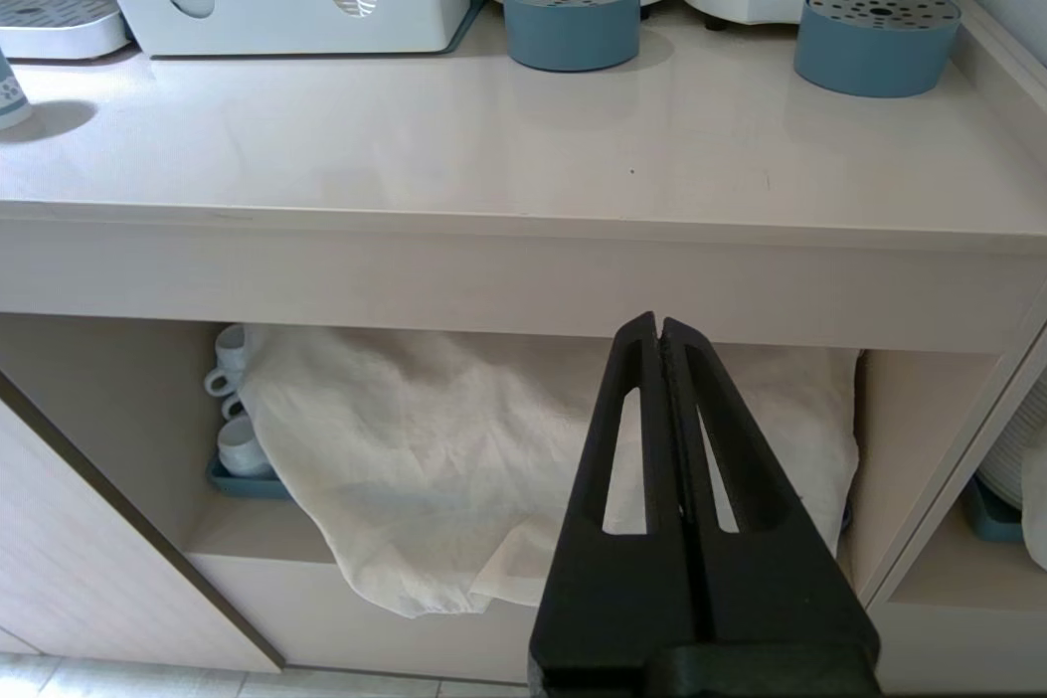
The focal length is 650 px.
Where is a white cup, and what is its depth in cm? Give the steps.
Position in the image: (242, 455)
Endpoints: (227, 423), (252, 477)
Size in the image = sqrt((252 - 227)^2 + (477 - 423)^2) = 60 px
True size ≈ 7.3 cm
Depth = focal length * true size / size in the image = 650 * 7.3 / 60 = 79.1 cm
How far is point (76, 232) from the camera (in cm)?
42.6
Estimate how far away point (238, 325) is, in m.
0.79
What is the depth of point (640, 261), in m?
0.41
